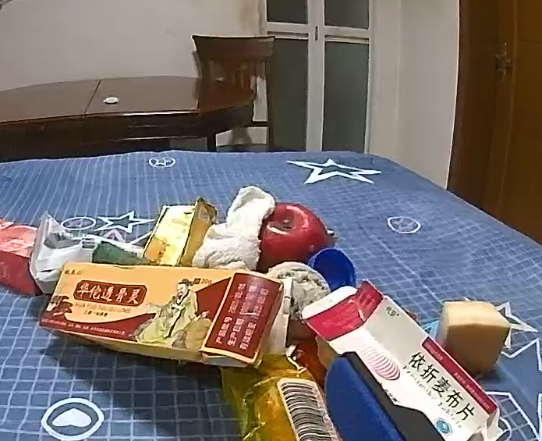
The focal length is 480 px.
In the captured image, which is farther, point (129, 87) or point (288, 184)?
point (129, 87)

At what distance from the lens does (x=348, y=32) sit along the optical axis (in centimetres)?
272.7

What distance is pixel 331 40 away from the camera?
2.73 m

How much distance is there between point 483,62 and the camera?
224.0cm

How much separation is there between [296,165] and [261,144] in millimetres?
1887

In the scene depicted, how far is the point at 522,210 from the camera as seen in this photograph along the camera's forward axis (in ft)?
7.29

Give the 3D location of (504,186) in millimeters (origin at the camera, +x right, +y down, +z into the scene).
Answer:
(1254, -186, 2344)

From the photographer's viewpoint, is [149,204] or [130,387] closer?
[130,387]

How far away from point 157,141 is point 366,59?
189.3 cm

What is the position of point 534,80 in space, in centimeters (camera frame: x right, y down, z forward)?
(132.1, -66.1, 202.5)

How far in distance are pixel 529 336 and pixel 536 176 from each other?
205.5cm

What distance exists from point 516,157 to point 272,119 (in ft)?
4.42

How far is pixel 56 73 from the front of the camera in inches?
87.90

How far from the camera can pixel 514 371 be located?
329 millimetres

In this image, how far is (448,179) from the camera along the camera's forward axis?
8.200 ft

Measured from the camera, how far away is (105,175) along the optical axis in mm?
723

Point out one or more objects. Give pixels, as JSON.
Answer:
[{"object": "balled white cloth", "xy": [242, 229]}, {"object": "long orange carton", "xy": [168, 315]}, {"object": "yellow snack wrapper", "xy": [300, 440]}]

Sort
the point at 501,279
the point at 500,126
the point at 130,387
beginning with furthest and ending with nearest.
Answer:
the point at 500,126 → the point at 501,279 → the point at 130,387
